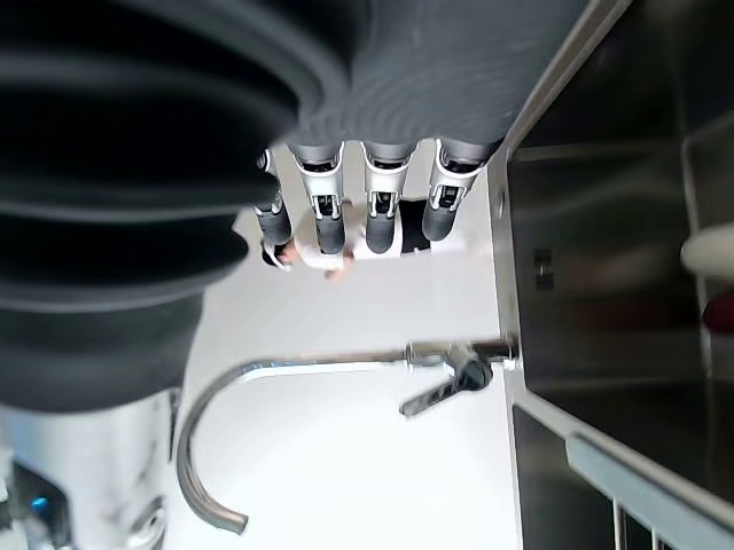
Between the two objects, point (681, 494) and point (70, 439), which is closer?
point (70, 439)

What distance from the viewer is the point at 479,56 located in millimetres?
63

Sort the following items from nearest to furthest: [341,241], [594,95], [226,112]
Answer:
[226,112], [341,241], [594,95]

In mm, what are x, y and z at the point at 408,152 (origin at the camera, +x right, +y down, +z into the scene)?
(21, -48, 125)

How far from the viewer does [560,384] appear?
0.419m

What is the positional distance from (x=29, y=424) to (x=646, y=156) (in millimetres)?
555

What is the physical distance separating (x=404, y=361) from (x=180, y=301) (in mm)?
415

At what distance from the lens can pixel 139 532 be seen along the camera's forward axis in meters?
0.082

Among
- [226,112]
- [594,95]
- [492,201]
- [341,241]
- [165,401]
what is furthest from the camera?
[492,201]

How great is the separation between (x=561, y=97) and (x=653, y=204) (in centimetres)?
18.1

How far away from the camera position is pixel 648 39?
0.902 ft

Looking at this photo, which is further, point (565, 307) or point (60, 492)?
point (565, 307)

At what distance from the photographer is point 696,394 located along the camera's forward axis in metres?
0.380

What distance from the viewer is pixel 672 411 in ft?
1.118

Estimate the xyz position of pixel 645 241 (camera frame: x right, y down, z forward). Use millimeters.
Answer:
(339, -58, 414)

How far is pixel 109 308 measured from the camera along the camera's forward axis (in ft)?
0.187

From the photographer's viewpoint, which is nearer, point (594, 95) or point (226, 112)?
point (226, 112)

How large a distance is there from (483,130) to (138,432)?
103mm

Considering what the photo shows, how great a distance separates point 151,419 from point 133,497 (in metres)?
0.019

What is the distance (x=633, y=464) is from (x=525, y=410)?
8.53 inches

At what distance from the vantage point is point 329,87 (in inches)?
2.48

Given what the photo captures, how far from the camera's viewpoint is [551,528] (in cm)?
43.9

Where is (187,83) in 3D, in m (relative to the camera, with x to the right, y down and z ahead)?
(-0.022, -0.028, 0.049)
